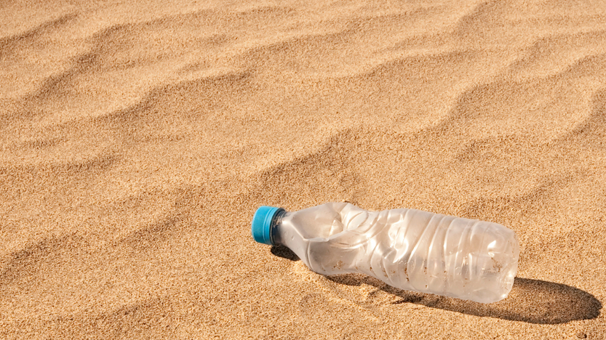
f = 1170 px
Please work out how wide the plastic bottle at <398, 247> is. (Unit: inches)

About 2.3 inches

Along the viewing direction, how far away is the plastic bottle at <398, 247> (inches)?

About 34.7 inches

